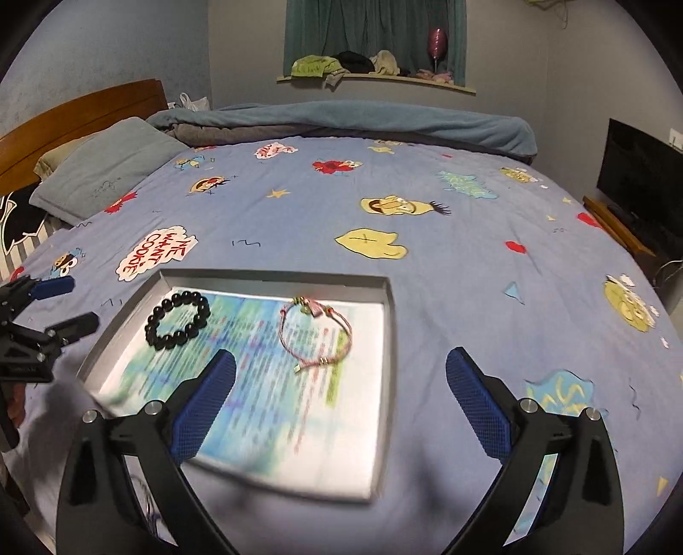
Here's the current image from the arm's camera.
the depth at the point at column 192, row 108?
Approximately 139.8 cm
Estimate the distance between the camera and the point at column 302, row 417.
Approximately 18.0 cm
Find the depth of the point at column 300, row 451.
Approximately 15.8 cm
What's the difference between how far the point at column 123, row 190 is and how far the point at column 243, row 356 is from the camera?
Approximately 38.3 cm
Find the depth of the point at column 238, row 214.
Approximately 45.7 cm
Range to the point at column 506, row 103?
Approximately 147.6 cm
